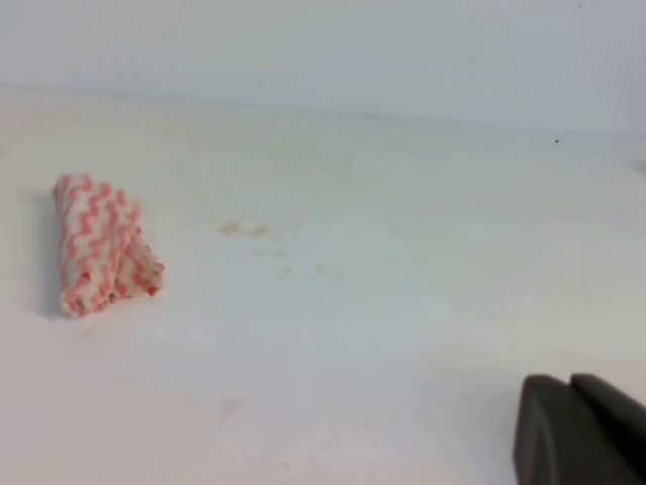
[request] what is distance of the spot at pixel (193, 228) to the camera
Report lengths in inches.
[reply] Roughly 17.3 in.
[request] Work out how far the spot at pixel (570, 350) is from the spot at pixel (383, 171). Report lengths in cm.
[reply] Just about 22.8 cm.
